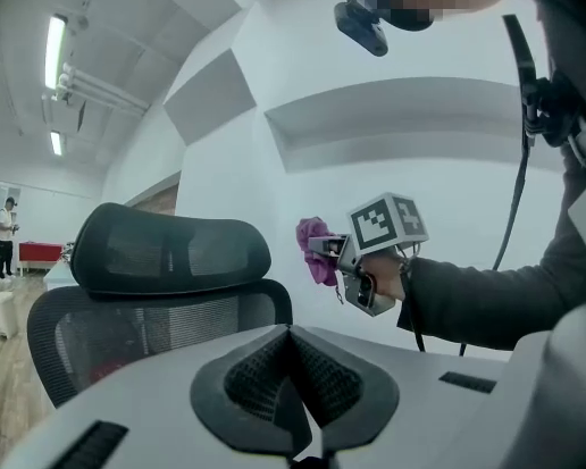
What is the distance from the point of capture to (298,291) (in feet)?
1.769

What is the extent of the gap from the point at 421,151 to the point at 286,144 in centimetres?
45.0

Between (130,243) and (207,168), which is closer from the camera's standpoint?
(130,243)

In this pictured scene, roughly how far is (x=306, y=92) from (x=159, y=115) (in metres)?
1.647

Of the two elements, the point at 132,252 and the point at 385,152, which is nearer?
the point at 132,252

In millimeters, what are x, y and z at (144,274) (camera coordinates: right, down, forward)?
(-240, 62, 220)

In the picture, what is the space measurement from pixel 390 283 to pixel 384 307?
0.045 metres

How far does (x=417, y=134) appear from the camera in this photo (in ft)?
1.387

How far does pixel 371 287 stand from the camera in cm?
23.3

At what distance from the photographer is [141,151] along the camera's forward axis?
4.033 feet

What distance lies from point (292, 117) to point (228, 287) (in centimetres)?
55.1

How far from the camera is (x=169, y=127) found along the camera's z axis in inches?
37.62

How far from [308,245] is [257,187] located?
229 mm

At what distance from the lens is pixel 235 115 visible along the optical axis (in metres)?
0.500

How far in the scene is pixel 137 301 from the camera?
0.208 meters

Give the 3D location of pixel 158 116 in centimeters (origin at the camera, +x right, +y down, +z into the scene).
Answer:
(-125.2, -113.9, 118.6)

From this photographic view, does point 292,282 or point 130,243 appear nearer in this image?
point 130,243

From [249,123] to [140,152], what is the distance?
64.25 inches

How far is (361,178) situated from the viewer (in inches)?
19.37

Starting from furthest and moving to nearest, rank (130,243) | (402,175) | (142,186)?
(142,186)
(402,175)
(130,243)

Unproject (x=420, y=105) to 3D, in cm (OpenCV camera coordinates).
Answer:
(37.6, -38.4, 37.3)

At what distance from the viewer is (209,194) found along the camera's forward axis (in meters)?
0.511

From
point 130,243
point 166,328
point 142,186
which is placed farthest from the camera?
point 142,186
